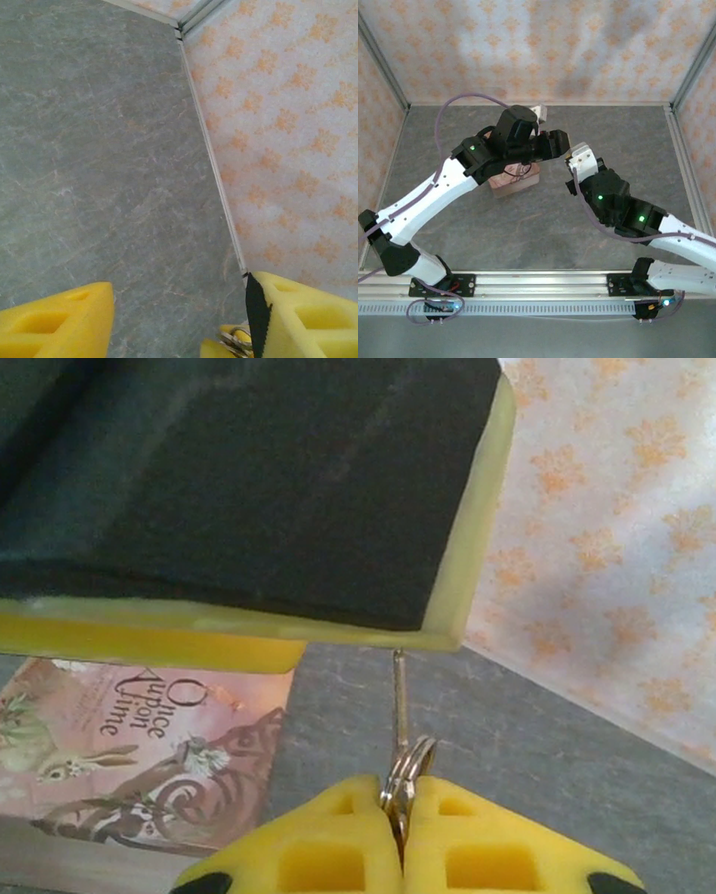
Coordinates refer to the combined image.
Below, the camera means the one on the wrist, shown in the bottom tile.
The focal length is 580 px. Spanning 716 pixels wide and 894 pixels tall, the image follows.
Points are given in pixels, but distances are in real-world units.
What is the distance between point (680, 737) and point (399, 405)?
71.0 centimetres

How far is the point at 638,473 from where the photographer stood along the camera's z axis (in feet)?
1.755

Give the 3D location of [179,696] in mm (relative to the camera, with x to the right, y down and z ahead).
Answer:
(-124, 49, 420)

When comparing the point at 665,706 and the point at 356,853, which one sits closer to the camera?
the point at 356,853

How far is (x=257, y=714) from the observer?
422mm

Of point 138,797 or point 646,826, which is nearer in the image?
point 138,797

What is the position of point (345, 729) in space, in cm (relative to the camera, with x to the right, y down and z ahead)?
(-1.1, 9.5, 54.2)

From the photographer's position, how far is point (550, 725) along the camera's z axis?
0.606 metres

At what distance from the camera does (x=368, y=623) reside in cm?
6.1

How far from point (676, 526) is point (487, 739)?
0.929 ft

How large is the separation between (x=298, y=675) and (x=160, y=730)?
199mm

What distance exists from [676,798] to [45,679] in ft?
1.872

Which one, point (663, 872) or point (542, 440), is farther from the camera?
point (542, 440)

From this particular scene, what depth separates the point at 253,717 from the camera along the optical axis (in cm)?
42.1

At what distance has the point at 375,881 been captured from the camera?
66 mm

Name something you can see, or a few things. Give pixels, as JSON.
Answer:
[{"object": "key", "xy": [402, 705]}]

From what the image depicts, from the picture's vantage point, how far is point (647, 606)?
592 millimetres

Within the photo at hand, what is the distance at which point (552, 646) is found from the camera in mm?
666
